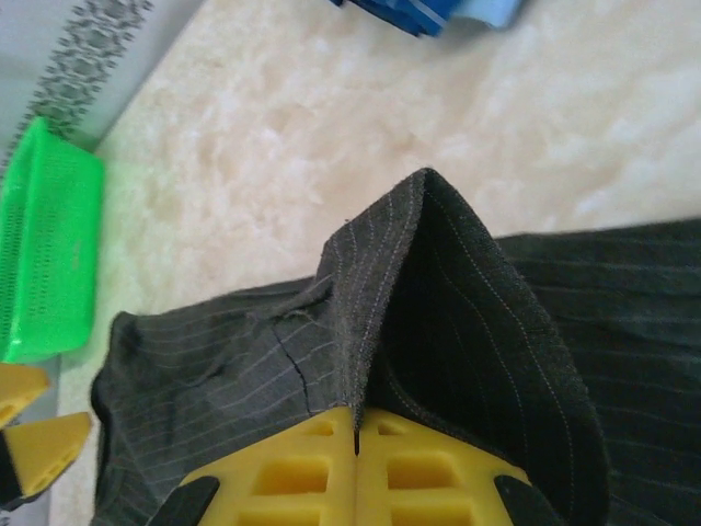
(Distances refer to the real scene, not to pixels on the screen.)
**Question:** Distance from the point at (141, 192) to the point at (420, 273)?
**Answer:** 21.9 inches

**Question:** Between the point at (662, 493) and the point at (579, 274), what's the distance?
**Answer:** 3.4 inches

**Question:** Tell me how far into the scene the point at (32, 454) sits, measured from the camera.
**Answer:** 13.0 inches

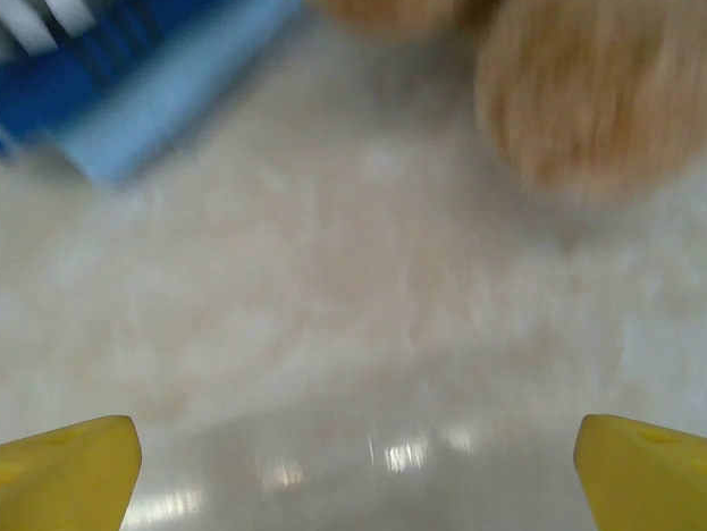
**Question:** Distance from the point at (170, 243) to the point at (637, 140)?
**Answer:** 6.7 inches

**Question:** Between the point at (1, 359) and the point at (51, 433), what's the distance?
**Answer:** 4.7 inches

**Question:** Tell me how far into the scene the point at (676, 266) sits, measured from the camera.
**Answer:** 7.5 inches

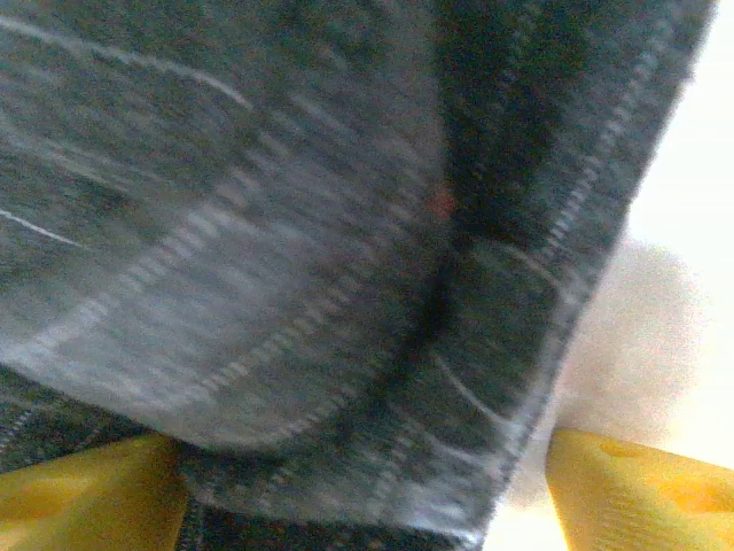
**Question:** Distance from the point at (732, 209) to the point at (177, 346)?
**Answer:** 3.2 inches

**Question:** Between the point at (725, 218) and the point at (651, 510), what's the distance?
**Answer:** 1.7 inches

**Question:** Tell me how far into the scene the point at (651, 510) sits, measured from the camera.
**Answer:** 2.5 inches

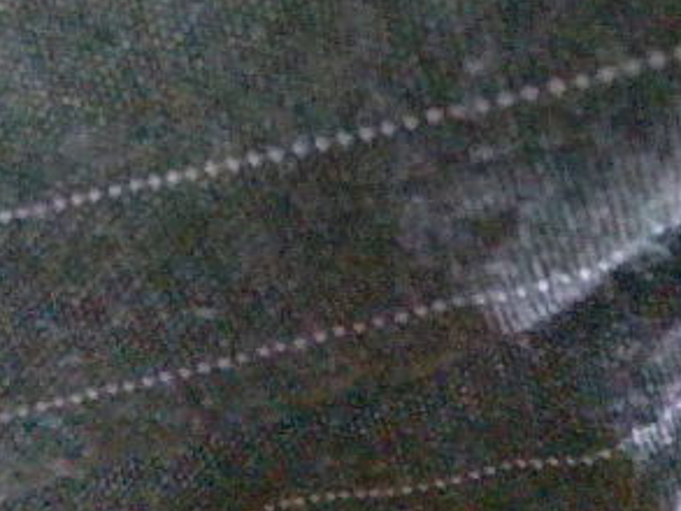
**Question:** Distance from the point at (152, 474) to the point at (77, 105)?
**Answer:** 1.2 inches

**Question:** Between the point at (29, 24) and the point at (201, 493), what's the distance?
**Answer:** 1.6 inches

**Question:** Tell me how far into the scene the point at (145, 284) sits, measured from the camera.
**Answer:** 2.8 inches

